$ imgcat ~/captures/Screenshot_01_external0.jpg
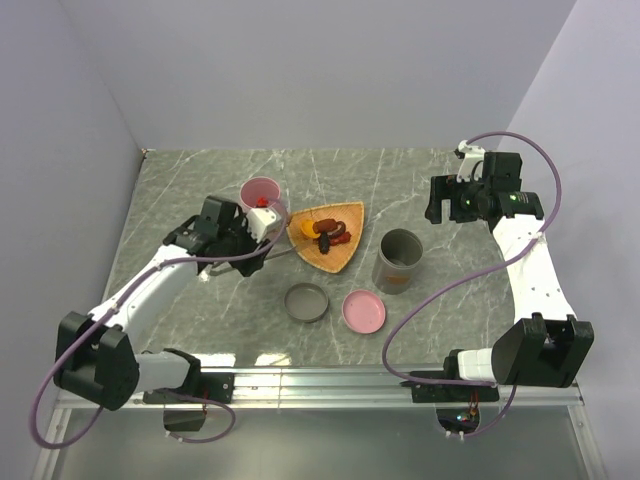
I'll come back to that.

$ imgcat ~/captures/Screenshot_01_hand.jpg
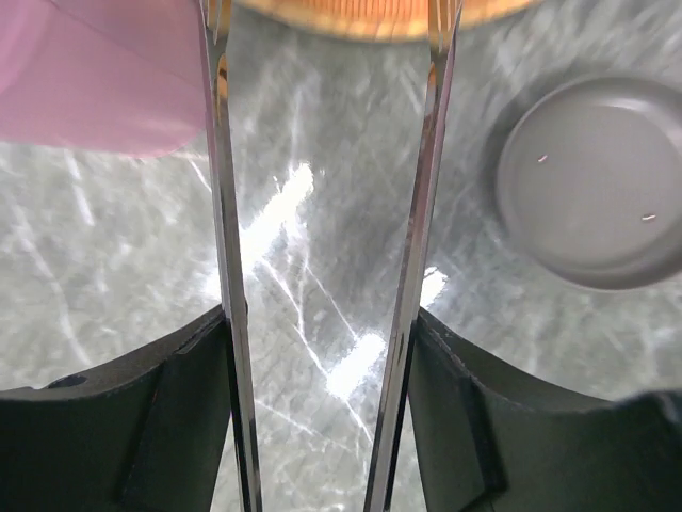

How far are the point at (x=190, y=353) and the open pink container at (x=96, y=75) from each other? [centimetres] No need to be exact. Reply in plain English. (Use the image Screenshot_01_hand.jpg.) The straight-line distance between the point at (x=190, y=353) and the open pink container at (x=96, y=75) is 12 cm.
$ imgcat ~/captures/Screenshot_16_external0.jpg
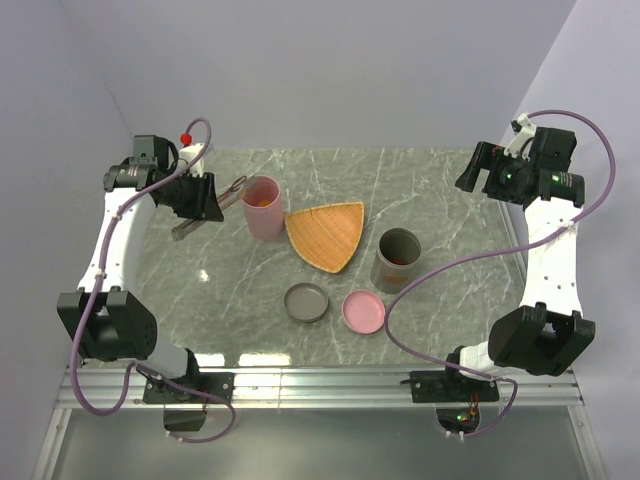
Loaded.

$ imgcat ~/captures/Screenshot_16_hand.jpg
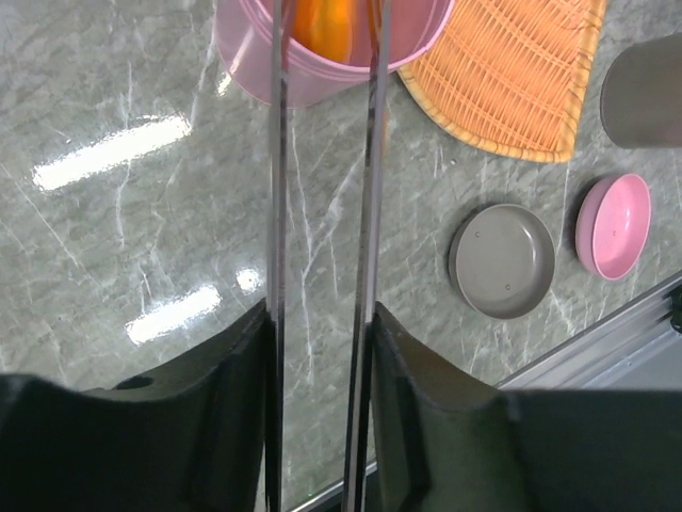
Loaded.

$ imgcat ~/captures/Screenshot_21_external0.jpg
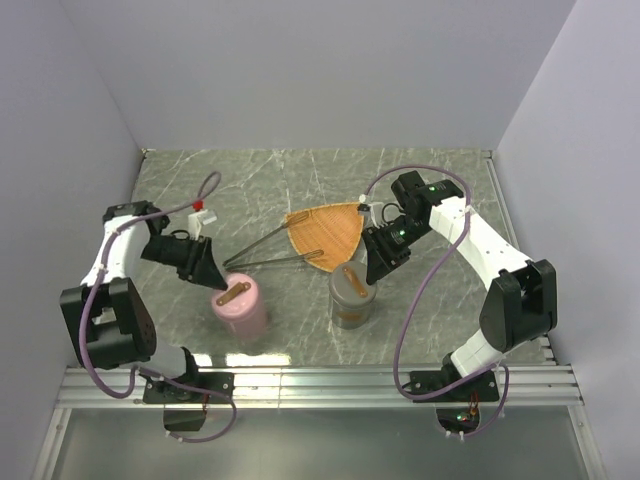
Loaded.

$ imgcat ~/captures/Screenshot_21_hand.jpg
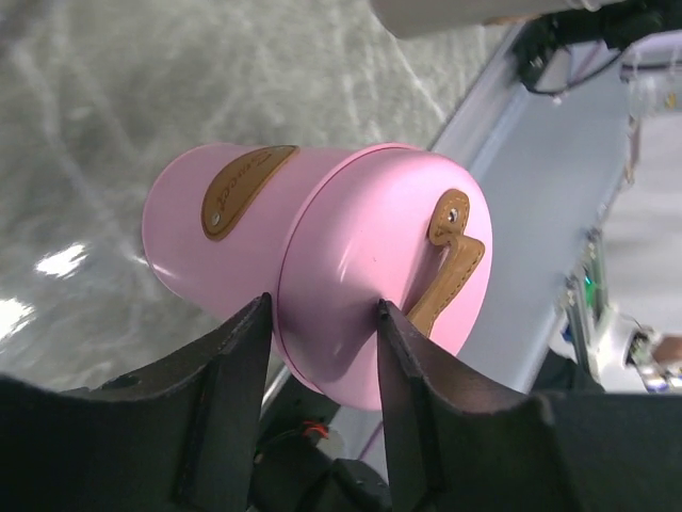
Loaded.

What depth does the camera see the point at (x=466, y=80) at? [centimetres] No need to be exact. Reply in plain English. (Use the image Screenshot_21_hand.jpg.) The z-distance from the camera to the point at (x=466, y=80) is 43 cm.
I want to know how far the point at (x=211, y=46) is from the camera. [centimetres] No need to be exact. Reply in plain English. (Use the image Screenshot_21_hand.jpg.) The distance from the camera to the point at (x=211, y=46) comes out to 24 cm.
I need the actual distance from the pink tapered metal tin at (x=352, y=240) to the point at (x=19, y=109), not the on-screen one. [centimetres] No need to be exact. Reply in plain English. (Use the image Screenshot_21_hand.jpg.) From the pink tapered metal tin at (x=352, y=240) to the point at (x=19, y=109) it is 17 cm.
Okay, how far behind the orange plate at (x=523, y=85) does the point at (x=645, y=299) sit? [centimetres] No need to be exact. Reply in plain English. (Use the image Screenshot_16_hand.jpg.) The point at (x=645, y=299) sits deeper in the scene than the orange plate at (x=523, y=85), by 14 cm.
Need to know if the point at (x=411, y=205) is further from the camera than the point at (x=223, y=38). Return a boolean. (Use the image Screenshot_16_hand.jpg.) True
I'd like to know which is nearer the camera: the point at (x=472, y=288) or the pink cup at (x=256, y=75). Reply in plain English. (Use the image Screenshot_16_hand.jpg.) The point at (x=472, y=288) and the pink cup at (x=256, y=75) differ in depth, and the closer of them is the pink cup at (x=256, y=75).
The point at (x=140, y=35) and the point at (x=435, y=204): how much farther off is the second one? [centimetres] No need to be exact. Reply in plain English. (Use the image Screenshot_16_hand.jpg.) The camera's distance to the point at (x=435, y=204) is greater than its distance to the point at (x=140, y=35) by 10 cm.
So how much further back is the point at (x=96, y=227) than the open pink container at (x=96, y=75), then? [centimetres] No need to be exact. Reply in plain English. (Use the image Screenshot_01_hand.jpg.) From the camera, the point at (x=96, y=227) is more distant than the open pink container at (x=96, y=75) by 11 cm.
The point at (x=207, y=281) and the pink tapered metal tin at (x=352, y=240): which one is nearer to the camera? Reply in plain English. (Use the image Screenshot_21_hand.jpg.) The point at (x=207, y=281) and the pink tapered metal tin at (x=352, y=240) differ in depth, and the closer of them is the pink tapered metal tin at (x=352, y=240).
